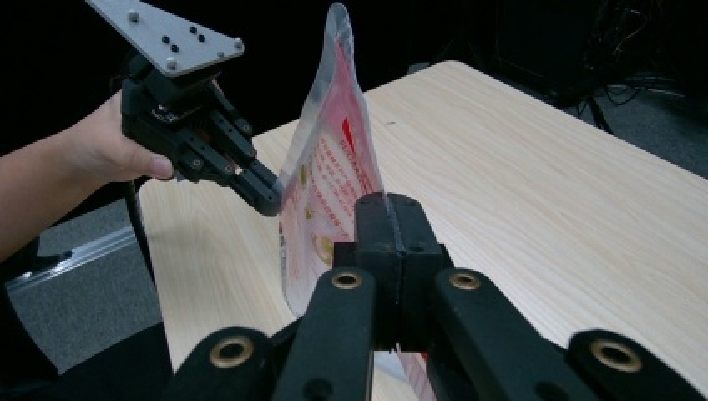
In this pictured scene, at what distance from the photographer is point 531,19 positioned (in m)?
1.38

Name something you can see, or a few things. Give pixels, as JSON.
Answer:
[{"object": "pouch", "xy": [323, 167]}]

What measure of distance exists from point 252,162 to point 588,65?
1705 millimetres

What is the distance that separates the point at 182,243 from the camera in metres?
0.44

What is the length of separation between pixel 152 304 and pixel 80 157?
95.0cm

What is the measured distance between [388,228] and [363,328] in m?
0.04

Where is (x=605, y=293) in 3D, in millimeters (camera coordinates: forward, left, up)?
(339, -237, -88)

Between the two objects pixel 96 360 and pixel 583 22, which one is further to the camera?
pixel 583 22

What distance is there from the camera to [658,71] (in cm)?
157.7

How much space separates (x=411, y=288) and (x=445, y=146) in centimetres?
46.0

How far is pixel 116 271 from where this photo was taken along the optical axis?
3.909ft

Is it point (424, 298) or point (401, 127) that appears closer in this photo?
point (424, 298)

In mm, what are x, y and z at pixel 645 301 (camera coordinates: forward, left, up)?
(329, -267, -93)

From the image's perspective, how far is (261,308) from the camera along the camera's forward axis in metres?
0.37

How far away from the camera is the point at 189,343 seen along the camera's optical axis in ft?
1.15

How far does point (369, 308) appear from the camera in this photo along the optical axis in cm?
6.4

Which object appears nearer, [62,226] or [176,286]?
[176,286]

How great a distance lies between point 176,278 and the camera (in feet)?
1.34
